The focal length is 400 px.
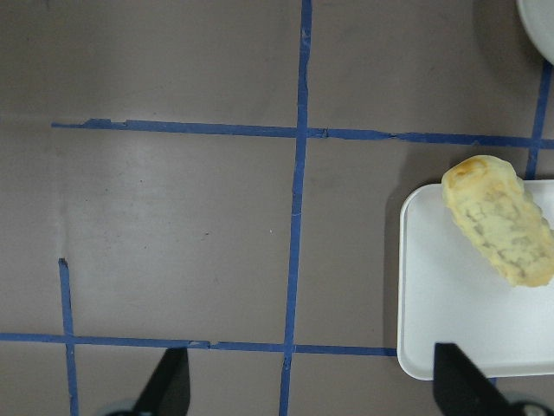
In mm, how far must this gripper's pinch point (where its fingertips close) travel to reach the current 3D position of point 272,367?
320

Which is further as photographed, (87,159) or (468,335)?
(468,335)

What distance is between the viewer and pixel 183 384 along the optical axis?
138mm

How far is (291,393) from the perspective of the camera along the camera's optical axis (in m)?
0.463

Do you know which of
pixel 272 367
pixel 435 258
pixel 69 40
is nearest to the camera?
pixel 69 40

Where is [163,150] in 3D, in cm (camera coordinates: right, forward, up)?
(-11.6, 40.3, 5.8)

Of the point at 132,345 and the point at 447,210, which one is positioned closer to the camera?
the point at 447,210

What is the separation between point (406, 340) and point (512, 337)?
11.8cm

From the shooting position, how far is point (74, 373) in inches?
18.01

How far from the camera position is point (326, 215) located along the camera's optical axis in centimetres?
41.8

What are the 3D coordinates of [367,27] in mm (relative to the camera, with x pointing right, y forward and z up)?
(84, 380, 171)

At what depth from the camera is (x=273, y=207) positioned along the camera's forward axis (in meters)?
0.416

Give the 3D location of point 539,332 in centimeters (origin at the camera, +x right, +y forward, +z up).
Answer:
(29.0, 44.4, -13.8)

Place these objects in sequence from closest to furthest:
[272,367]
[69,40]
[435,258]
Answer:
[69,40]
[435,258]
[272,367]

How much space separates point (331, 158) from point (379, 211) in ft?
0.247

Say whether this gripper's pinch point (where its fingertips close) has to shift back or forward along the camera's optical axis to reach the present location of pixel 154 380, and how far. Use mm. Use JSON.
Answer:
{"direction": "back", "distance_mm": 39}

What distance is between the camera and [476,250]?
16.71 inches

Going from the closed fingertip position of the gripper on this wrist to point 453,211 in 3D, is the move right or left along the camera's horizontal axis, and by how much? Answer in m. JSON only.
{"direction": "right", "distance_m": 0.154}

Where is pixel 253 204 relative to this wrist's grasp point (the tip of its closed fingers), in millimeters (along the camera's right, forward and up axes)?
(-38, 255, 62)

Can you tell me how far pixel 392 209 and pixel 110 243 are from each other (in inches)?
11.71

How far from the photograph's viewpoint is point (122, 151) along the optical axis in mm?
403

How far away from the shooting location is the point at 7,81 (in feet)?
1.274

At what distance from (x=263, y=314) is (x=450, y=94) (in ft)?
0.972

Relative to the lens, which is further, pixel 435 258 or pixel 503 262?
pixel 435 258

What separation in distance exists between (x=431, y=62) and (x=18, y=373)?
0.558 m

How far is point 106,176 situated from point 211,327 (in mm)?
196

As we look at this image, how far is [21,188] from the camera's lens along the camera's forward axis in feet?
1.348
